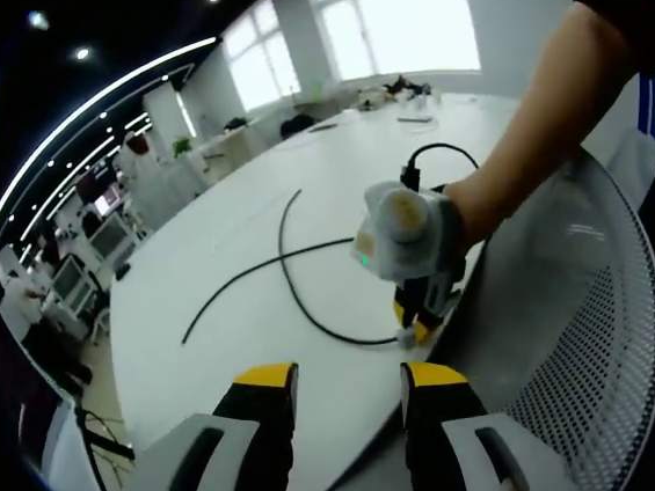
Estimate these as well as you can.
The spot at pixel 274,225 and the spot at pixel 394,127: which of them is farther from the lens? Reply in plain English.
=> The spot at pixel 394,127 is the farther one.
what depth is the spot at pixel 298,99 at
Reply in plain English.
=> It's 269.9 cm away.
How far into the scene is the spot at pixel 152,183, counting from the camera? Reply in plain English.
=> It's about 111.3 cm away.
Range to the spot at pixel 490,132? Reply in plain English.
=> I'd say 70.4 cm.
Is the spot at pixel 335,67 farther from the camera than the spot at pixel 358,329, or is it the other way around? Reply in plain English.
=> The spot at pixel 335,67.
Measure how far the spot at pixel 490,132 and the spot at pixel 394,127 are from each other. Reply in plain English.
=> I get 41.4 cm.
need distance the spot at pixel 274,225 to the spot at pixel 335,67
Reply in plain English.
=> 249.1 cm
